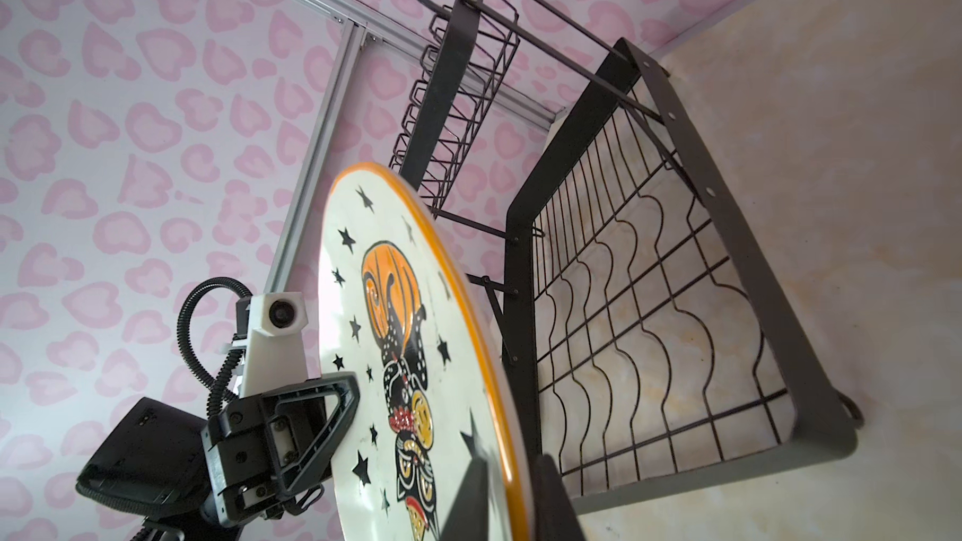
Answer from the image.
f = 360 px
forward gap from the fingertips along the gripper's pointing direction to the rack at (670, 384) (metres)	0.142
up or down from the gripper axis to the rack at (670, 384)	down
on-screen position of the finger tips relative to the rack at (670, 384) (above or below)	below
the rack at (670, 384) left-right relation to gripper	right
